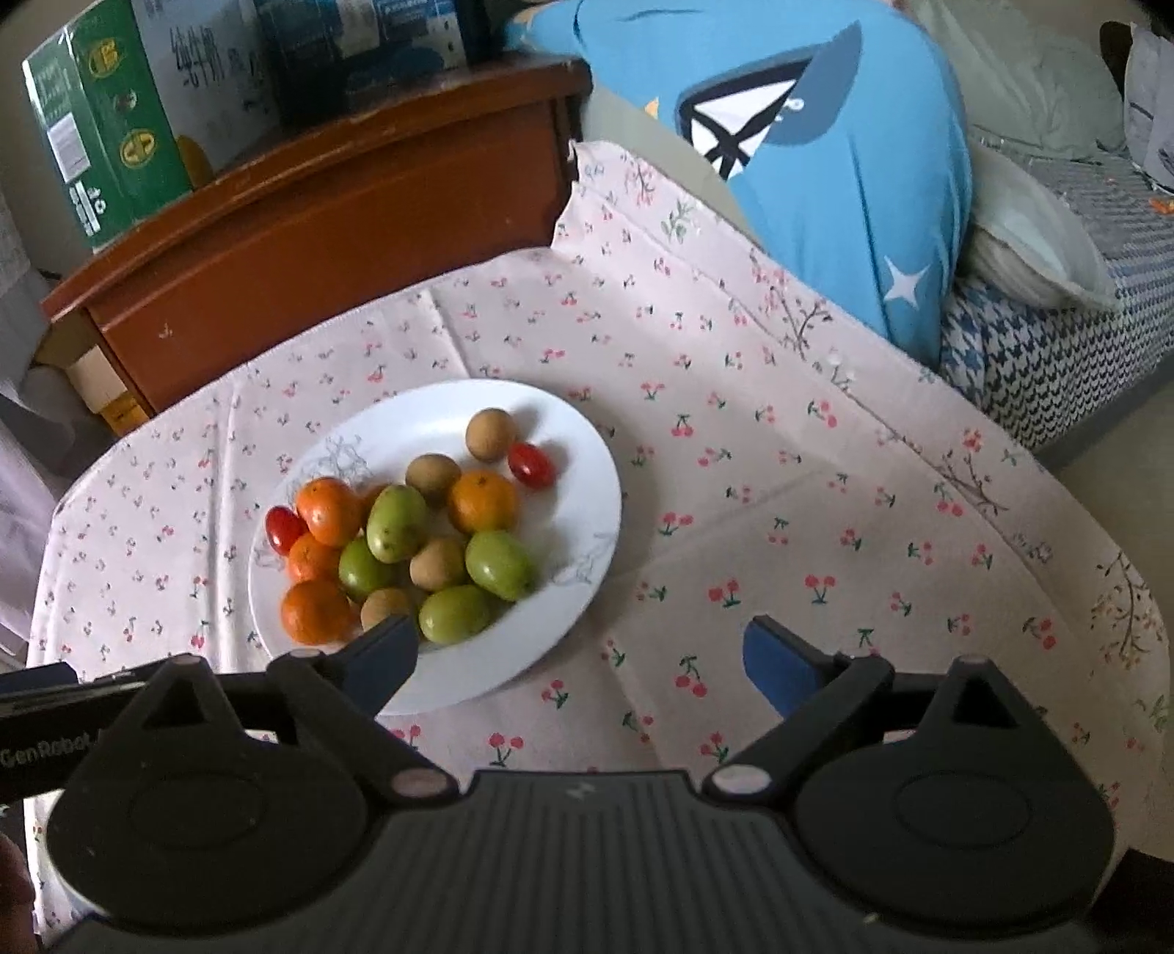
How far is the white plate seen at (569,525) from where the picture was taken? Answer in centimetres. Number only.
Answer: 25
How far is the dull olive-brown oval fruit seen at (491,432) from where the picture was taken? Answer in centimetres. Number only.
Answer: 28
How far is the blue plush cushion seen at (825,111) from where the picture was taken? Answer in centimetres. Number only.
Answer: 16
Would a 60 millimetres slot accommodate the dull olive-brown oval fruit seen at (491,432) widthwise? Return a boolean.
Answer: true
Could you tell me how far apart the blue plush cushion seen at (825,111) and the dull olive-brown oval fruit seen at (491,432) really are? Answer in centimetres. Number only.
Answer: 22
